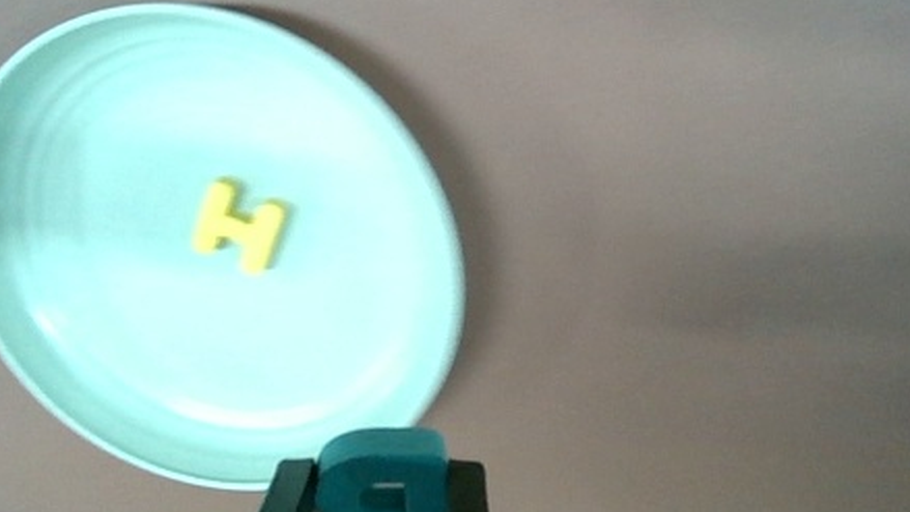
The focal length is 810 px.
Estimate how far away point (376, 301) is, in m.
0.316
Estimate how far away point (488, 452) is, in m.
0.344
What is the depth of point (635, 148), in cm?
28.4
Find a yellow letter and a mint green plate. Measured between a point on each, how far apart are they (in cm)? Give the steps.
Yellow letter: pixel (253, 231), depth ≈ 30.6 cm
Mint green plate: pixel (208, 245), depth ≈ 31.1 cm
Offset in the image plane ≈ 2.0 cm
Depth offset = 31.1 - 30.6 = 0.5 cm
Straight-line distance = √(offset in the image plane² + depth offset²) = √(2.0² + 0.5²) = 2.1 cm
